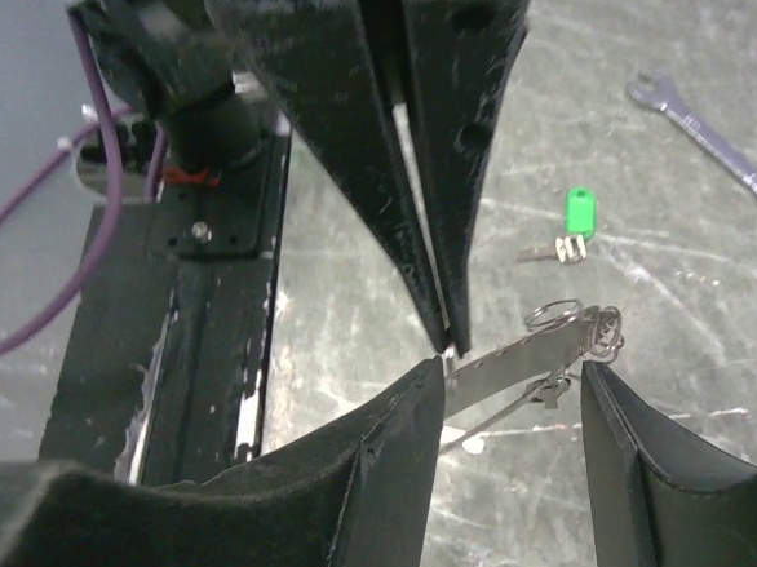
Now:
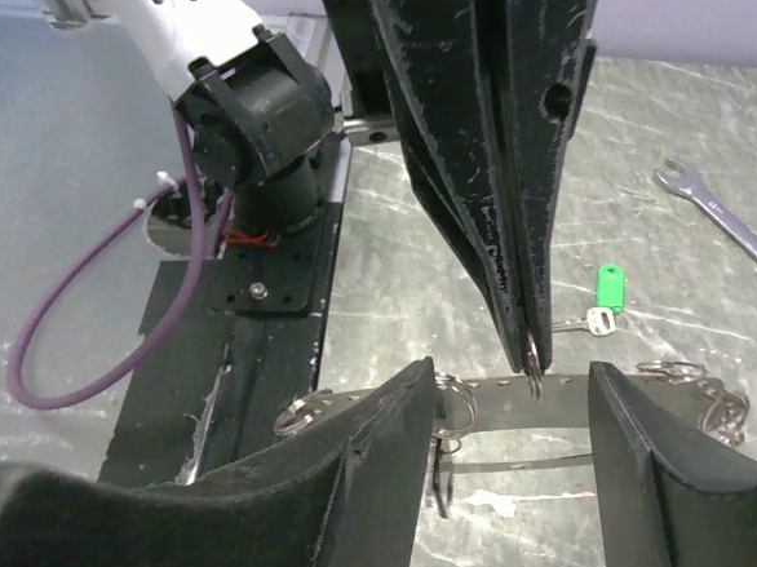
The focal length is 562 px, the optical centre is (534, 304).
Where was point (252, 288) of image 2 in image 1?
[195, 230]
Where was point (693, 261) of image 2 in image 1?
[668, 181]
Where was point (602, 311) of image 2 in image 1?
[572, 238]
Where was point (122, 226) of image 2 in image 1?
[47, 170]
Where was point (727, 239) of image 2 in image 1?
[705, 156]
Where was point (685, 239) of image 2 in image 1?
[660, 157]
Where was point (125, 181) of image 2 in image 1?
[45, 117]
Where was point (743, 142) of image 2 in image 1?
[723, 50]
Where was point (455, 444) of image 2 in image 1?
hidden
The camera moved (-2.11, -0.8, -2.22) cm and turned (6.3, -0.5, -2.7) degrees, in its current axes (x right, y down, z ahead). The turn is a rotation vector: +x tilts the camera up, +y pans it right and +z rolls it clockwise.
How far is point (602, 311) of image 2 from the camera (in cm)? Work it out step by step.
In image 1: (572, 238)
Lens distortion: small
Without the rotation = (572, 238) rotated by (-6.3, 0.5, 2.7) degrees = (578, 302)
Shift in x = 578 − 602 = -24 px
Pixels from centre = 578 − 534 = 44 px
Depth = (focal length × move right − pixels from centre × move ahead) / shift = (562 × (-2.11) − 44 × (-2.22)) / (-24) = (-1185.82 − (-97.68)) / (-24) = -1088.14 / (-24) = 45.3 cm
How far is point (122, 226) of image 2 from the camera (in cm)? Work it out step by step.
In image 1: (47, 170)
Lens distortion: small
Without the rotation = (47, 170) rotated by (-6.3, 0.5, 2.7) degrees = (71, 213)
Shift in x = 71 − 122 = -51 px
Pixels from centre = 71 − 534 = -463 px
Depth = (focal length × move right − pixels from centre × move ahead) / shift = (562 × (-2.11) − (-463) × (-2.22)) / (-51) = (-1185.82 − 1027.86) / (-51) = -2213.68 / (-51) = 43.4 cm
